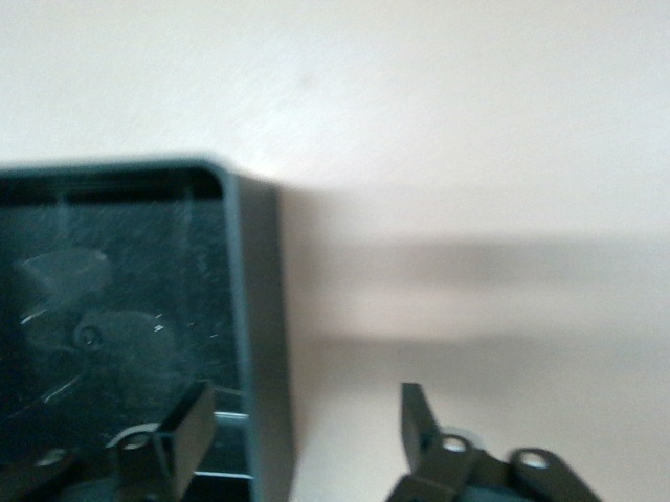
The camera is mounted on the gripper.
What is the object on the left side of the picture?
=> A dark, open-topped box or tray
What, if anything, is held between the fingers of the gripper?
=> Nothing visible
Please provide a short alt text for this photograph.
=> A robot gripper's two black fingers are seen near a dark open container on a pale surface.
Depth reading at the box seen at column 257, row 314? Reply in plain English.
=> In this image, the depth of the box seen at column 257, row 314 is roughly 19 centimetres.
Determine the distance from the spot at pixel column 508, row 100 to the box seen at column 257, row 314. Reply in plain English.
=> The box seen at column 257, row 314 lies at a distance from the spot at pixel column 508, row 100 of about 19 centimetres.
What's the z-distance of the spot at pixel column 439, row 363 from the camera? Reply in plain English.
=> Along the camera's viewing axis, the spot at pixel column 439, row 363 is 27 centimetres out.
